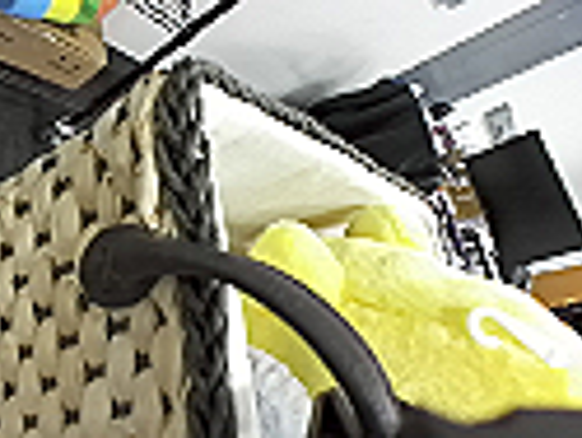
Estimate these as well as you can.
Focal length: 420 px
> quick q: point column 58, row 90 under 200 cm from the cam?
yes
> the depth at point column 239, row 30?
approximately 158 cm
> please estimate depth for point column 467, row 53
approximately 198 cm
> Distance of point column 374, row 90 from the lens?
approximately 171 cm
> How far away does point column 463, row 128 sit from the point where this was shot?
approximately 267 cm
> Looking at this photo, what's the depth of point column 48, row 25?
approximately 95 cm
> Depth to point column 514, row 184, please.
approximately 205 cm
